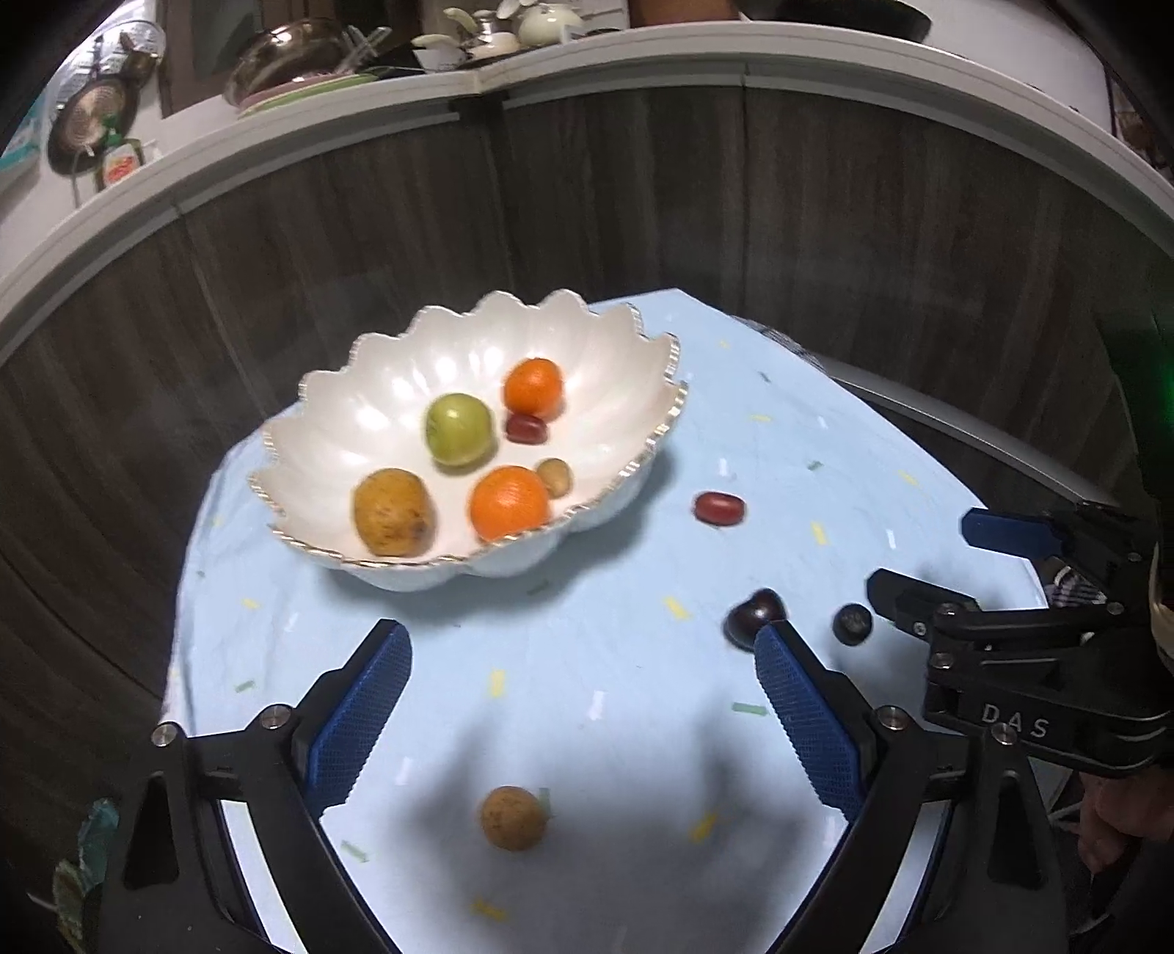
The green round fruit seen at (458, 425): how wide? 4.5 cm
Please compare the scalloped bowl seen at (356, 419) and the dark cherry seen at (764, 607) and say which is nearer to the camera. The dark cherry
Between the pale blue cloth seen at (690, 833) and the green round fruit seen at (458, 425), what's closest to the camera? The pale blue cloth
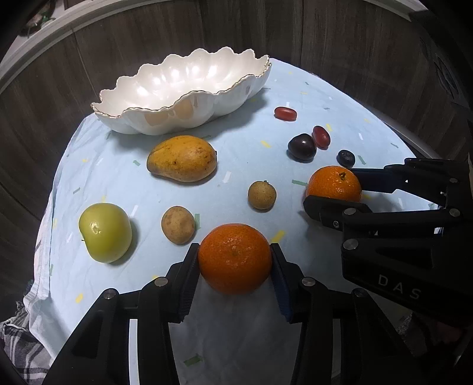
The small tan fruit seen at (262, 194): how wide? 2.2 cm
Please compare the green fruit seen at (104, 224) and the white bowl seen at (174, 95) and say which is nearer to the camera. The green fruit
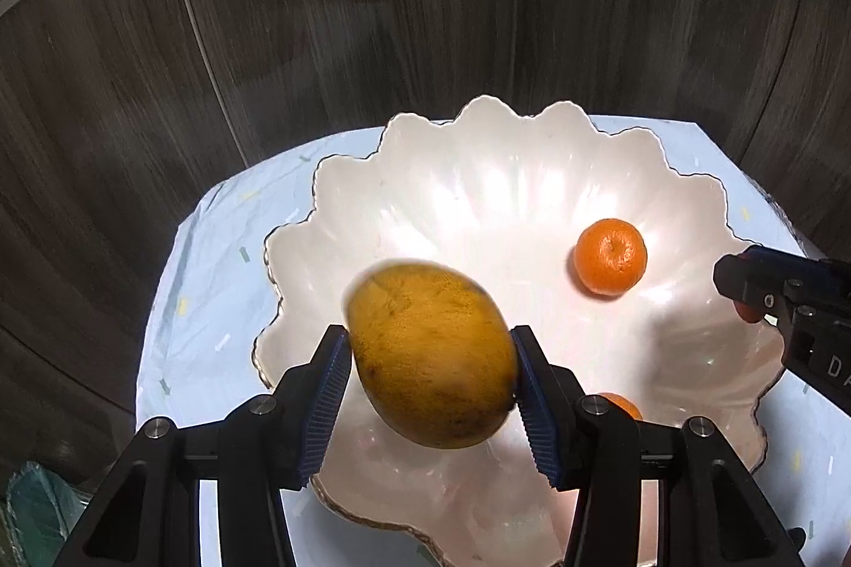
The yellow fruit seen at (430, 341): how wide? 4.4 cm
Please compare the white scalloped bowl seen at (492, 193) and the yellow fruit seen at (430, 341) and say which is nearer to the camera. The yellow fruit
